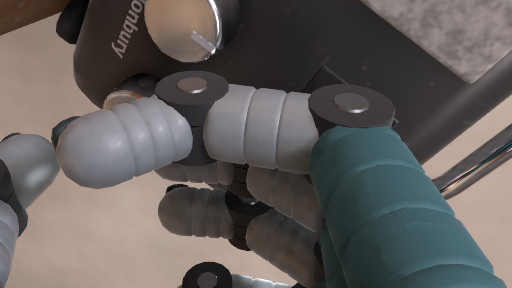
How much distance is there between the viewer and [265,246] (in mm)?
119

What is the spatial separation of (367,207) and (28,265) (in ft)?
2.347

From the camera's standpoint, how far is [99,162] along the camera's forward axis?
7.6cm

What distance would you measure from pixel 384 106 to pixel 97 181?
0.191ft

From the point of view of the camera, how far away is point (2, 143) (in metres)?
0.127

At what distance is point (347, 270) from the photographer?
60 mm

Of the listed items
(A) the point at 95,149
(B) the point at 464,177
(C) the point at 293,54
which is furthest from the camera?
(B) the point at 464,177

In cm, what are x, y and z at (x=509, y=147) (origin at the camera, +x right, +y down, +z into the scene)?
(10.3, 0.1, 16.6)

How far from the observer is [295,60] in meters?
0.136

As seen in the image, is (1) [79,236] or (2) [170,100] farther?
(1) [79,236]

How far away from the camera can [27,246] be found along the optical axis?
61.2 centimetres

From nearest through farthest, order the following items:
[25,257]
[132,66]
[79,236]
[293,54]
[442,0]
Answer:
[442,0], [293,54], [132,66], [79,236], [25,257]

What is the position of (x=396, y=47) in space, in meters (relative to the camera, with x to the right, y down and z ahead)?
(0.042, -0.029, 0.123)

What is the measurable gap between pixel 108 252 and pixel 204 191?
0.477 m

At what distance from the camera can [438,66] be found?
0.401 feet

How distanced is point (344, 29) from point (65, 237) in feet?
1.811

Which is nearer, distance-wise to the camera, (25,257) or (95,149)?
(95,149)

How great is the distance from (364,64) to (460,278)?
91mm

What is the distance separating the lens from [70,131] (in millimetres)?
77

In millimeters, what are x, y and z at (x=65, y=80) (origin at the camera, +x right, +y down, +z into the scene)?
(-191, -64, 410)

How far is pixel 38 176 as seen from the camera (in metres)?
0.126

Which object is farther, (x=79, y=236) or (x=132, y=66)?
(x=79, y=236)

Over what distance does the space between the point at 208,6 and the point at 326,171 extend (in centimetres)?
6.9
